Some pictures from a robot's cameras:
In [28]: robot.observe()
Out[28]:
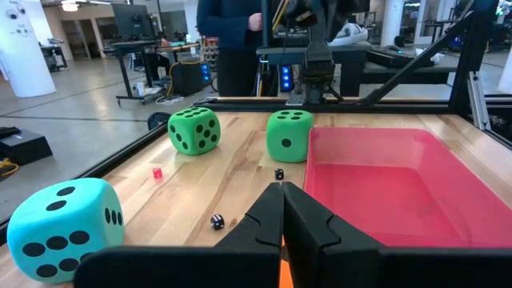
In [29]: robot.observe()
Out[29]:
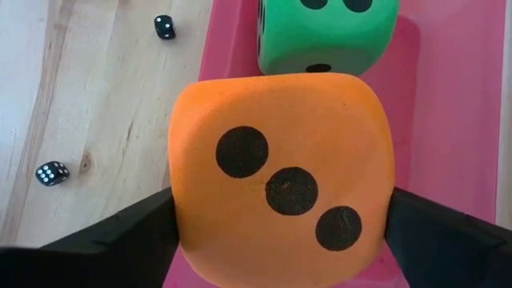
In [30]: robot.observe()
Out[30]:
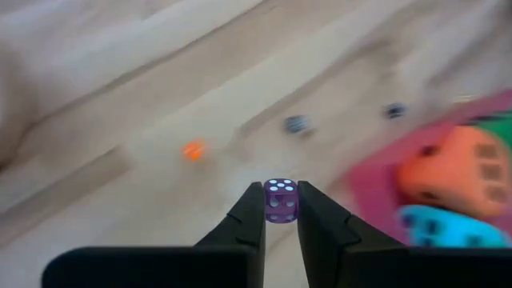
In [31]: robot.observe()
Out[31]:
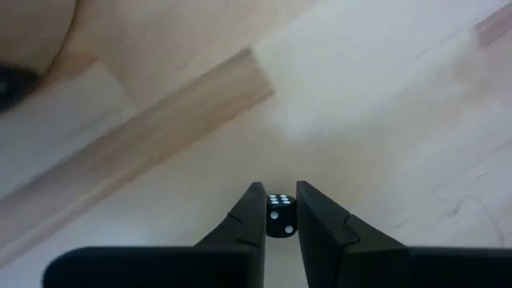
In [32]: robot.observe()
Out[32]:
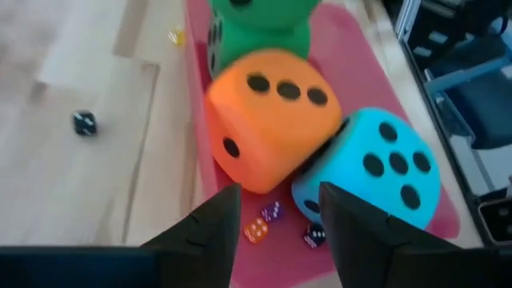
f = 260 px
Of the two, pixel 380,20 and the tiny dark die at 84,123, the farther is pixel 380,20.
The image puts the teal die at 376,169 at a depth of 0.6 ft.
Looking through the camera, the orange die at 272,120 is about 0.5 ft away.
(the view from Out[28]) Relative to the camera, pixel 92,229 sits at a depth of 0.8 ft.
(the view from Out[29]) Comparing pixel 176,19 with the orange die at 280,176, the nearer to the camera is the orange die at 280,176.
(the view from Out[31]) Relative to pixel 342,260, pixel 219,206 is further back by 0.2 ft.
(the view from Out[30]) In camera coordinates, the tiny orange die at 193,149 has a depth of 0.8 ft.
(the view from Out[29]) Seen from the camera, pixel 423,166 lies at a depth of 0.7 ft.
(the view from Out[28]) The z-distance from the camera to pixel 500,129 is 2.1 ft.
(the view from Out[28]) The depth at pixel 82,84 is 17.3 ft.
